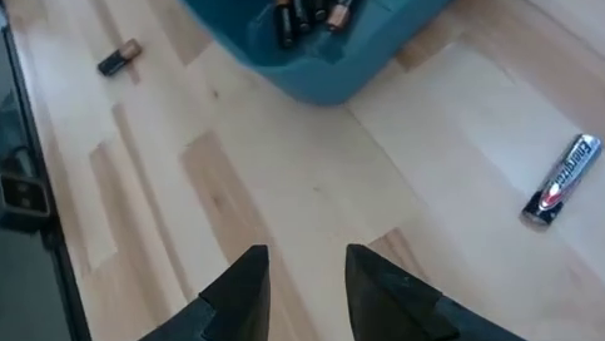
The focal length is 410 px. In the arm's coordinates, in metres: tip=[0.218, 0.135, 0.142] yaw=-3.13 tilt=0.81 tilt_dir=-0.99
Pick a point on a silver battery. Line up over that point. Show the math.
Silver battery: at (561, 179)
Where the gripper would land: (412, 296)
Gap right in the image ≈ 0.080 m
Gap up in the image ≈ 0.054 m
Image right, in the arm's axes = (cos(yaw), sin(yaw)) = (cos(-3.13), sin(-3.13)) = (-1.000, -0.012)
Image up, in the arm's axes = (-sin(yaw), cos(yaw)) = (0.012, -1.000)
Move = gap right × image right + gap up × image up = 0.080 × (-1.000, -0.012) + 0.054 × (0.012, -1.000) = (-0.079, -0.055) m
Target = tip + move = (0.218, 0.135) + (-0.079, -0.055) = (0.139, 0.080) m
Length of the move = √((-0.079)² + (-0.055)²) = 0.096 m
Lined up already (within 0.02 m)? 0.096 ≥ 0.02, so no
